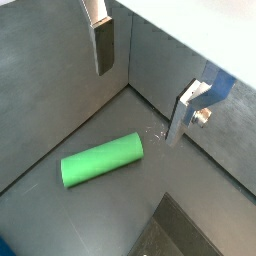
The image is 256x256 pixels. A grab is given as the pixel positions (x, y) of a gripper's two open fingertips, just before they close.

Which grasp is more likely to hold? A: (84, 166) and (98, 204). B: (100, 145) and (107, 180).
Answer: B

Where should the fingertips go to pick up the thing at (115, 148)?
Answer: [[98, 139], [108, 188]]

